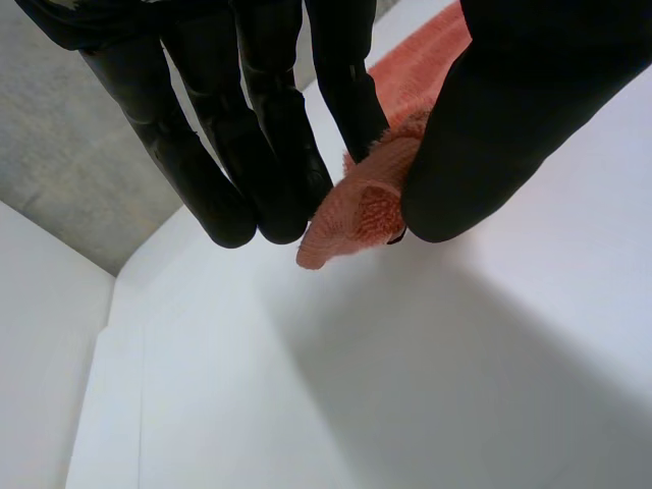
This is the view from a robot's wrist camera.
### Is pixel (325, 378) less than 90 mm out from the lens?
no

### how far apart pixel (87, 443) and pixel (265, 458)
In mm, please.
about 187 mm

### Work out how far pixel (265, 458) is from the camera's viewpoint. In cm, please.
about 17.8 cm

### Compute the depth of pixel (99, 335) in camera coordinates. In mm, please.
about 421 mm

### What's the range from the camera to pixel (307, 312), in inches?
about 9.0 in

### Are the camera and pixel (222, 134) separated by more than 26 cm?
no

